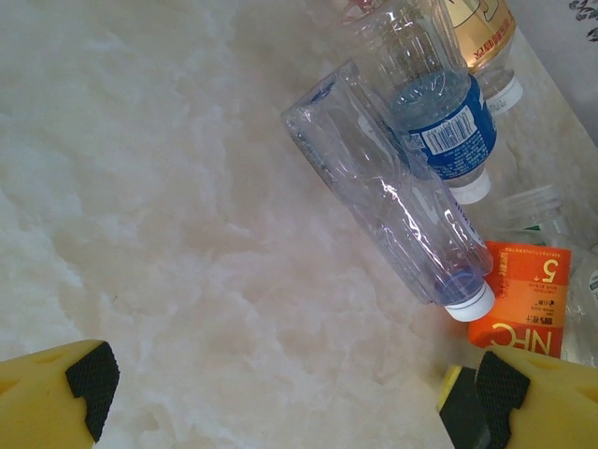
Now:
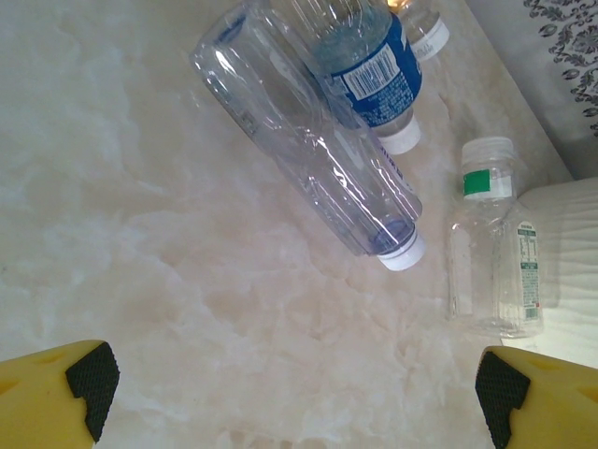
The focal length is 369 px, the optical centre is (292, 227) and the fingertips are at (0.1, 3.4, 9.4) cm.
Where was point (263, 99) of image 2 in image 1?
[345, 153]
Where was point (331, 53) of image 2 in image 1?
[411, 113]
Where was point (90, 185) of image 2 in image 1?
[188, 226]
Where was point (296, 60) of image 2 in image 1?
[378, 119]
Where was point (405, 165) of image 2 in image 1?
[475, 214]
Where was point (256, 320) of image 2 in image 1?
[323, 360]
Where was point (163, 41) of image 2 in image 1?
[258, 100]
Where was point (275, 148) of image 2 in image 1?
[350, 196]
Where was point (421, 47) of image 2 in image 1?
[494, 103]
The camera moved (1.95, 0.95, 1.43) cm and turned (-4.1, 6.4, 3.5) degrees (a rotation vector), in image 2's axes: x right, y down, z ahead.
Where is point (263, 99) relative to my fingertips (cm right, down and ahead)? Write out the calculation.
Match in image 1: (345, 153)
Lens distortion: small
Without the rotation = (345, 153) rotated by (4.1, -6.4, -3.5) degrees = (299, 124)
Disparity in x = 299 - 263 = 36 px
Pixels from centre = 299 - 292 = 7 px
Depth = (focal length · move right - pixels from centre · move ahead) / disparity = (369 · 1.95 - 7 · 1.43) / 36 = (719.55 - 10.01) / 36 = 709.54 / 36 = 19.7 cm
Right of the camera = (x - centre x) · depth / focal length = (263 - 292) · 19.7 / 369 = -1.5 cm
Down from the camera = (y - centre y) · depth / focal length = (99 - 227) · 19.7 / 369 = -6.8 cm
From the fingertips = (right, down, depth) - fingertips = (-1.5, -6.8, 19.7) - (0.1, 3.4, 9.4) = (-1.6, -10.2, 10.3) cm
Would the fingertips close on that exact spot? no
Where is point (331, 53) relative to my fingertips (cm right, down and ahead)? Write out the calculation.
Match in image 1: (411, 113)
Lens distortion: small
Without the rotation = (411, 113) rotated by (4.1, -6.4, -3.5) degrees = (361, 81)
Disparity in x = 361 - 331 = 30 px
Pixels from centre = 361 - 292 = 69 px
Depth = (focal length · move right - pixels from centre · move ahead) / disparity = (369 · 1.95 - 69 · 1.43) / 30 = (719.55 - 98.67) / 30 = 620.88 / 30 = 20.7 cm
Right of the camera = (x - centre x) · depth / focal length = (331 - 292) · 20.7 / 369 = 2.2 cm
Down from the camera = (y - centre y) · depth / focal length = (53 - 227) · 20.7 / 369 = -9.8 cm
From the fingertips = (right, down, depth) - fingertips = (2.2, -9.8, 20.7) - (0.1, 3.4, 9.4) = (2.1, -13.2, 11.3) cm
Would the fingertips close on that exact spot? no
